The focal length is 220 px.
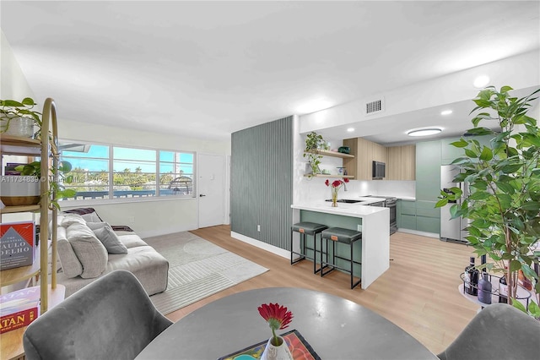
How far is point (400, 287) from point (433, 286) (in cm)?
44

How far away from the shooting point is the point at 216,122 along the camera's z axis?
4.25 m

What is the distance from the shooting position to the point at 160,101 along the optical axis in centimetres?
316

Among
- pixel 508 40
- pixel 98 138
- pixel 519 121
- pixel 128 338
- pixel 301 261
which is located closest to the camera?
pixel 128 338

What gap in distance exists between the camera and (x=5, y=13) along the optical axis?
4.90 feet

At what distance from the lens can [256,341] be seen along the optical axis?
2.84ft

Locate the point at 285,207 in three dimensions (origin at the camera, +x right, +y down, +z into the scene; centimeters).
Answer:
(28, 49, 387)

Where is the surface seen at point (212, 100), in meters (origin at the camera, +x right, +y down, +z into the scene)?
(-0.84, -1.14, 3.12)

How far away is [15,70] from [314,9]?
2.80 metres

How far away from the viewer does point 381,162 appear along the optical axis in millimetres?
5805

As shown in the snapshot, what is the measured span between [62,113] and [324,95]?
4.48m

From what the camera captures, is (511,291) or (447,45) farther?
(447,45)

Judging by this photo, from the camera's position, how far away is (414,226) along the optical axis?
5.22 meters

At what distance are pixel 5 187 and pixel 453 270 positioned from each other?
4.79 m

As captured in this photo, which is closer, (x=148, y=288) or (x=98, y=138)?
(x=148, y=288)

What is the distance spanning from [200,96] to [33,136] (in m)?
1.96

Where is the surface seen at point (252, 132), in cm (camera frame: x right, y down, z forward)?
(-37, -102, 459)

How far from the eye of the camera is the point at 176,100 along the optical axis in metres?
3.09

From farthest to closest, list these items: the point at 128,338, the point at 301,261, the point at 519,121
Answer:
the point at 301,261
the point at 519,121
the point at 128,338

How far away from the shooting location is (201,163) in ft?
19.7

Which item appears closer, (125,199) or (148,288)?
(148,288)

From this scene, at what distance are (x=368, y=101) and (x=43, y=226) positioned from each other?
11.2ft

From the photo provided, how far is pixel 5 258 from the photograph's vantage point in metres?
1.17
